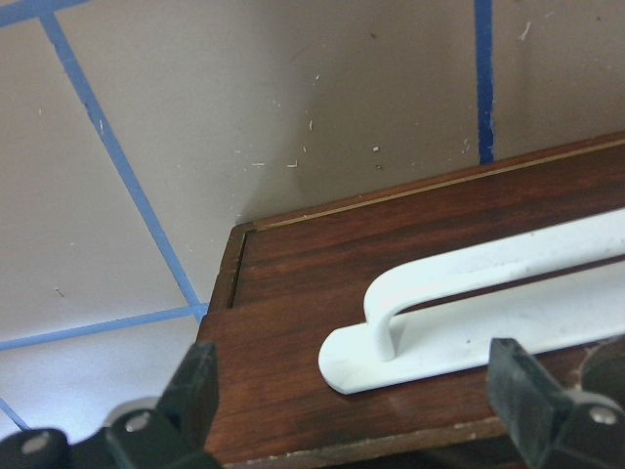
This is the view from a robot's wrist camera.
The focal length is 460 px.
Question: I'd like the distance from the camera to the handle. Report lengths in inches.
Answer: Maybe 6.6 in.

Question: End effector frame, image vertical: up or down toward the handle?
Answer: Go up.

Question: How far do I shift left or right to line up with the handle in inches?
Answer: Maybe 3.3 in to the right.

